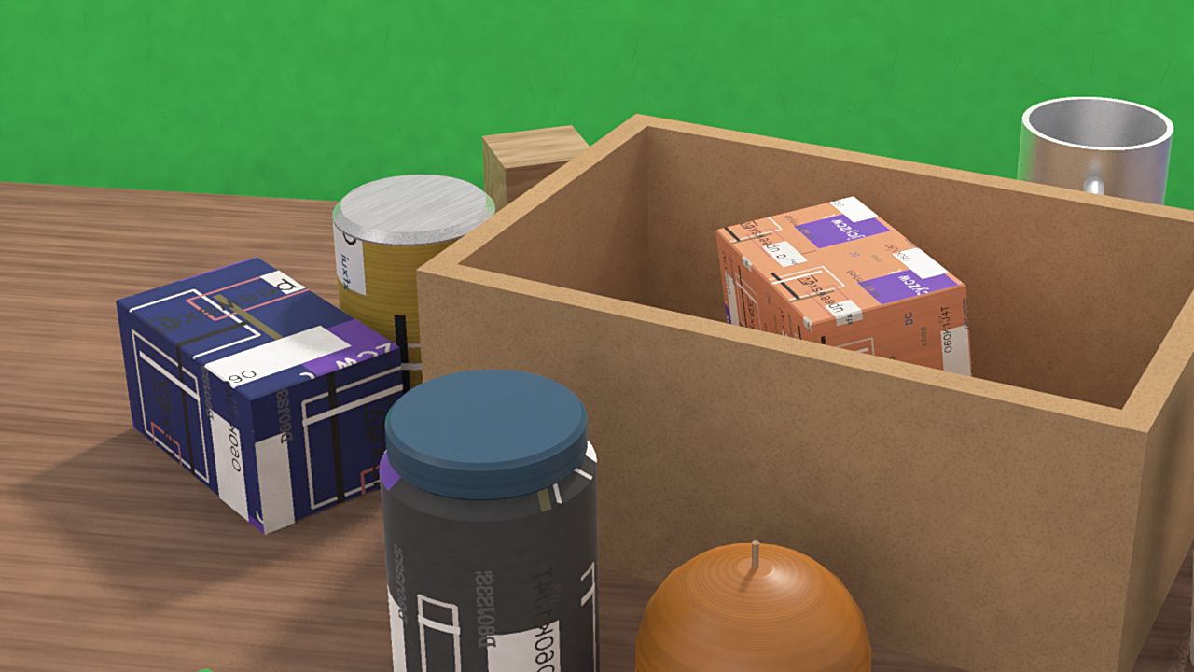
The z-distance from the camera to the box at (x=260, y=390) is 84 cm.
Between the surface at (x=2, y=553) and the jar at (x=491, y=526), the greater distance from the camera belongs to the surface at (x=2, y=553).
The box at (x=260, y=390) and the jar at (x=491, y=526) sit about 20 cm from each other.
